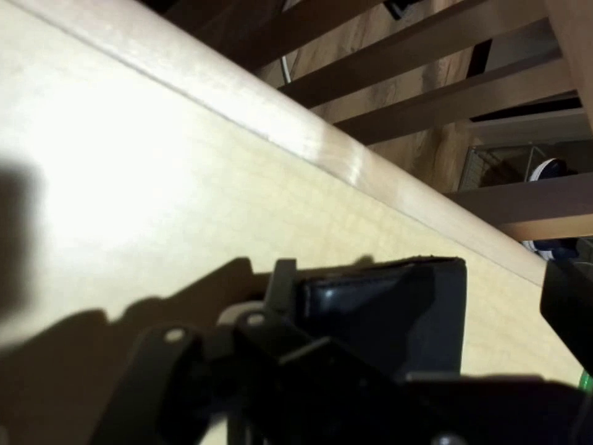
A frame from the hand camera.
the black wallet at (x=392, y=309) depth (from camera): 17.2 cm
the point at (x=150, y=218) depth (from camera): 15.2 cm
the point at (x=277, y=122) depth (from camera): 17.6 cm
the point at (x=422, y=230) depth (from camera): 22.9 cm
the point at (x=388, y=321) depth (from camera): 17.2 cm
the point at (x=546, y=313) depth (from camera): 14.9 cm
